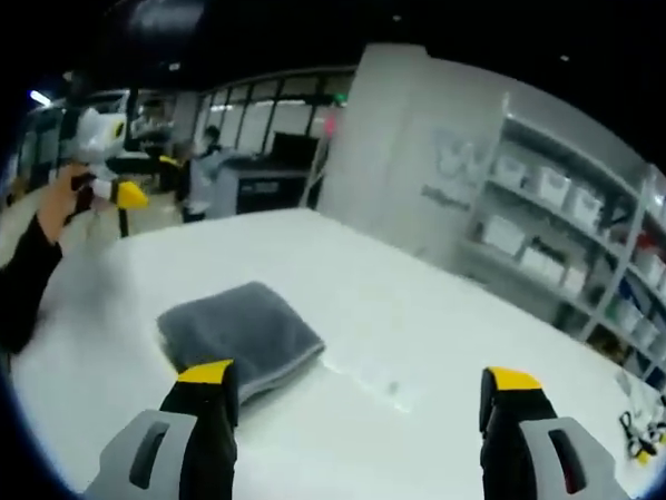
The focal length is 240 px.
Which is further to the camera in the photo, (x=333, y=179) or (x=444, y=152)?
(x=333, y=179)

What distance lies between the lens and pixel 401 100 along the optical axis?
6.854 ft

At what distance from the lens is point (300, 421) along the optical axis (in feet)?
0.740

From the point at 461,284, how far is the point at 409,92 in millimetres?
2257

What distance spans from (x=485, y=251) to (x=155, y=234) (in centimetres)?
206.4

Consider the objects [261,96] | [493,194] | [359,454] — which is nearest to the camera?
[359,454]

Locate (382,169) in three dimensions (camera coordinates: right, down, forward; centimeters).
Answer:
(52.3, -87.3, 241.8)

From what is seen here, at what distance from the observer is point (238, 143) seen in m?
4.297

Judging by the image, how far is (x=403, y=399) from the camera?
11.06 inches

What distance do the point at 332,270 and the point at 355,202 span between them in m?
2.139

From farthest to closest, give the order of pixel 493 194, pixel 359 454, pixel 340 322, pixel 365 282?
pixel 493 194 > pixel 365 282 > pixel 340 322 > pixel 359 454

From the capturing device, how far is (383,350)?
0.373 metres

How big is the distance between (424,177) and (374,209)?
2.178 ft

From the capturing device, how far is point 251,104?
12.921 ft

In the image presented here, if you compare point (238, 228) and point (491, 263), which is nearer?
point (238, 228)

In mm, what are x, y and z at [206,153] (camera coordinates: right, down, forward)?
(-1415, -1077, 2193)

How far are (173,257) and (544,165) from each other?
2763 millimetres

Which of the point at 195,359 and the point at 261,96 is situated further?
the point at 261,96

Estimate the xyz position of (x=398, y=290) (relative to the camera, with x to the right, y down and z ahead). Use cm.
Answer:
(16.7, 10.3, 58.5)

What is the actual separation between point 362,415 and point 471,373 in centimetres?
24.0

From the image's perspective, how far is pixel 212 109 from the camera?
4.557 metres

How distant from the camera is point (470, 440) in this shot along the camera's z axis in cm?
20.9

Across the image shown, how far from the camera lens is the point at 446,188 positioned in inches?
86.78
